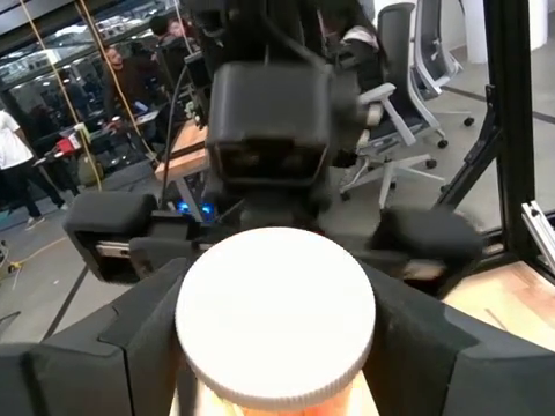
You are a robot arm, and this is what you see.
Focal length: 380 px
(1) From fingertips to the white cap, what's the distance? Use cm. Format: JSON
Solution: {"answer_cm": 2.7}
